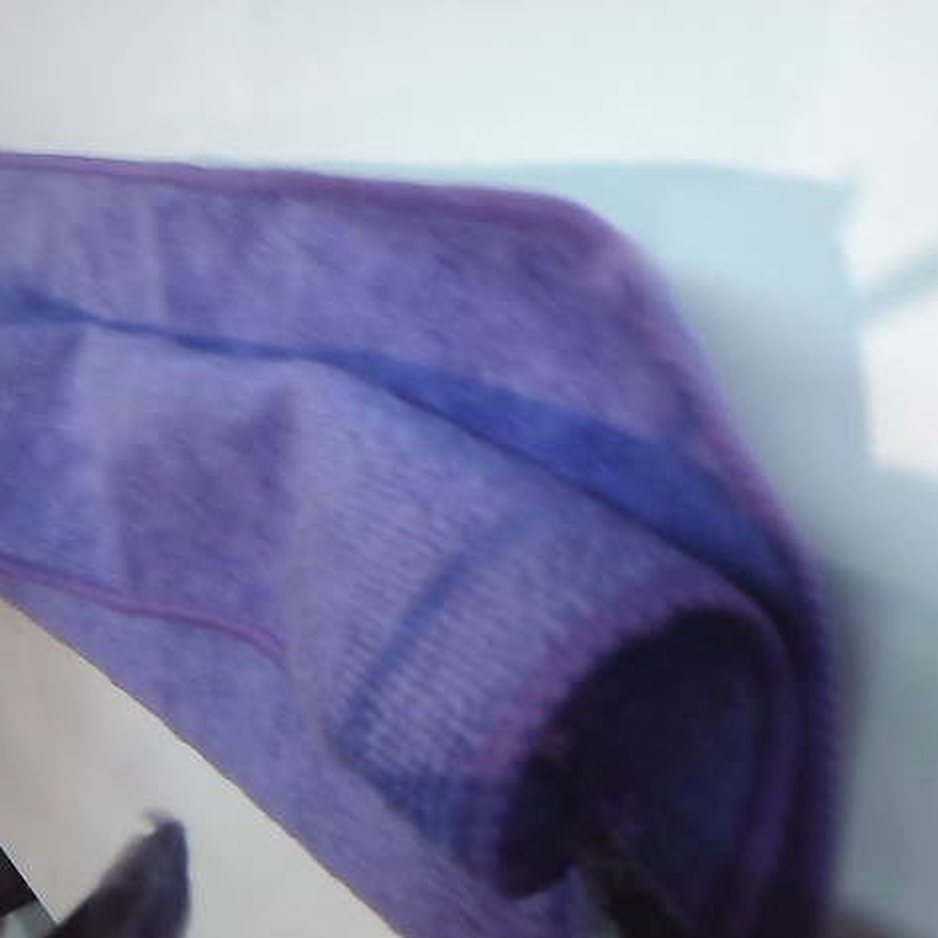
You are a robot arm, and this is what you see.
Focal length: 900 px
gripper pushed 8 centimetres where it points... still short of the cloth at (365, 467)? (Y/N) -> N
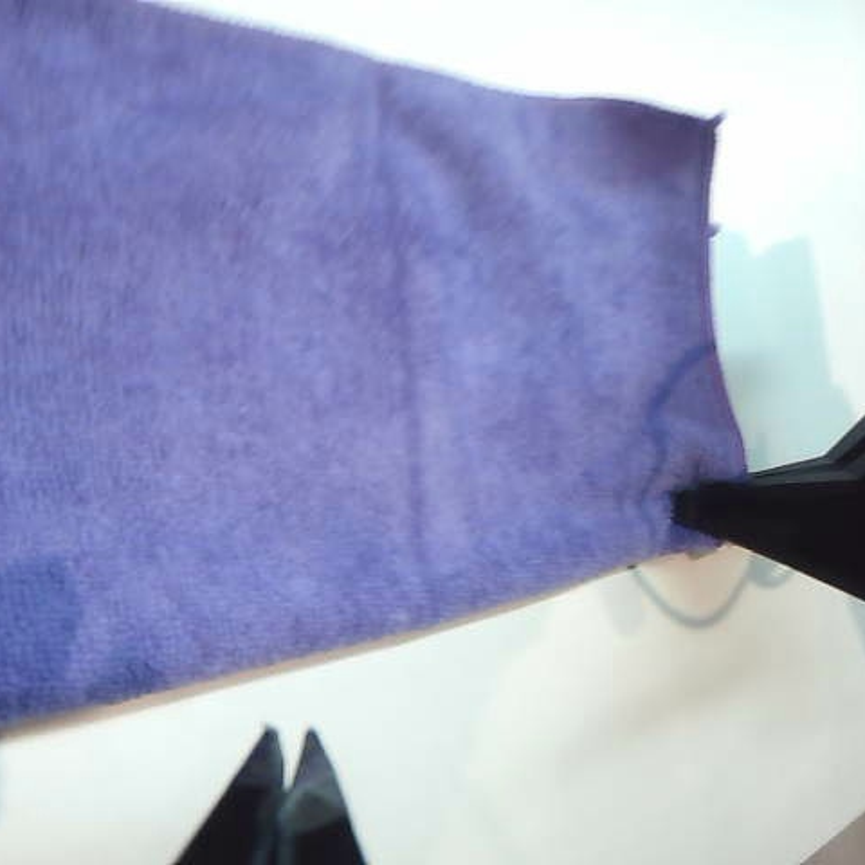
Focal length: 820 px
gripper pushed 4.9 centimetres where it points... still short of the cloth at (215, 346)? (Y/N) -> Y
